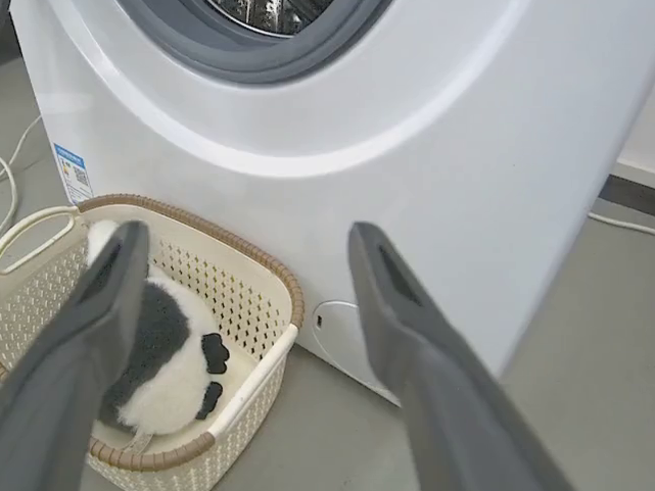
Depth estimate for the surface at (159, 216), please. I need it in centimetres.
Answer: 53.3 cm
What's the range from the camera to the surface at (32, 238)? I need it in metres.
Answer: 0.686 m
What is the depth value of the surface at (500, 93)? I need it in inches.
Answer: 11.6 in
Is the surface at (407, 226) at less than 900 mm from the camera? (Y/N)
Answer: Y
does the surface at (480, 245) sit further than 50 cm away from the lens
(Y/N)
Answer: N
